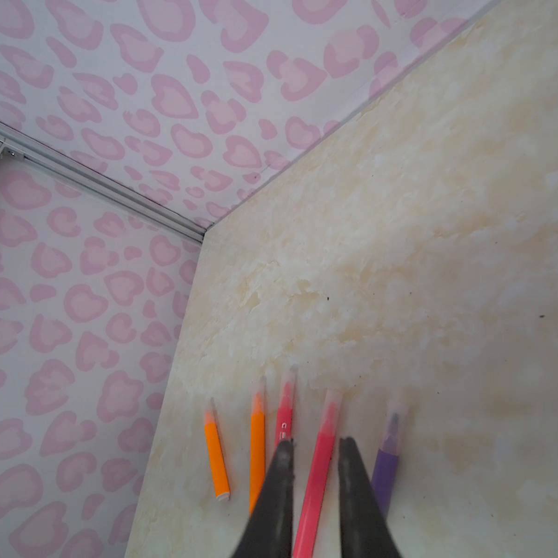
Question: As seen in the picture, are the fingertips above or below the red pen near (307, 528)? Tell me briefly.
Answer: The fingertips appear above the red pen near (307, 528) in the picture.

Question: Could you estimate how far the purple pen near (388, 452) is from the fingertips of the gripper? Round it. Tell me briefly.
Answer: Distance is 7 inches.

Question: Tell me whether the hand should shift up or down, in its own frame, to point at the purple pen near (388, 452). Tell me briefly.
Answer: Shift down.

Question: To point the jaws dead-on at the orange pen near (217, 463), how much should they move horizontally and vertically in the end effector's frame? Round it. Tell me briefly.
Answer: Go 4 inches left and 11 inches down.

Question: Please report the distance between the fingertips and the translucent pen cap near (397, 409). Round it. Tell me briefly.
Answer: Estimated at 7 inches.

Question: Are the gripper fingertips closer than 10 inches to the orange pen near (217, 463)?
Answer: no

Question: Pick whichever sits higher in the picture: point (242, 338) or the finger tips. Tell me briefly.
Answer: In the picture, point (242, 338) appears higher than the finger tips.

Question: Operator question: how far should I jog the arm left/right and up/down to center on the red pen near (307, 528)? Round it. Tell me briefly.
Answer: 0 inches left and 8 inches down in the gripper frame.

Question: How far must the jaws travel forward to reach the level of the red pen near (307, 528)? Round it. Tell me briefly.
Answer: About 3 inches along the axis.

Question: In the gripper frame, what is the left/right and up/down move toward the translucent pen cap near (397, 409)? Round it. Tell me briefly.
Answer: Go 3 inches right and 4 inches down.

